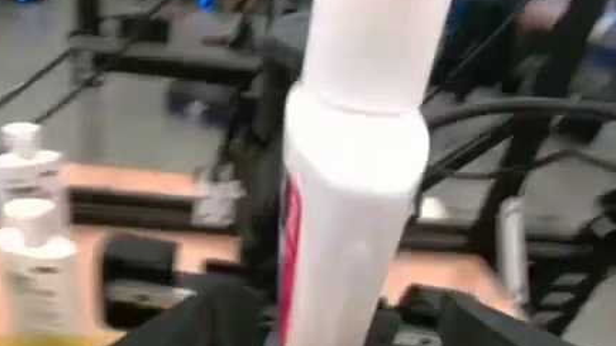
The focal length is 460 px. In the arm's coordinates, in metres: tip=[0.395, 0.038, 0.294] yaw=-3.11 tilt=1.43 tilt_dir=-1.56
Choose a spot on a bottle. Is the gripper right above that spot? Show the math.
Bottle: pixel (349, 210)
Going straight down, the gripper lands at: (321, 308)
Error right in the image ≈ 0.001 m
Error up in the image ≈ -0.004 m
Image right, in the arm's axes = (cos(yaw), sin(yaw)) = (cos(-3.11), sin(-3.11)) = (-1.000, -0.032)
Image up, in the arm's axes = (-sin(yaw), cos(yaw)) = (0.032, -1.000)
Move = error right · image right + error up · image up = 0.001 · (-1.000, -0.032) + (-0.004) · (0.032, -1.000) = (-0.001, 0.004) m
Goal = tip + move = (0.395, 0.038) + (-0.001, 0.004) = (0.394, 0.042) m
Distance to move = √((-0.001)² + 0.004²) = 0.004 m
Lined up (within 0.02 m)? 0.004 < 0.02, so yes
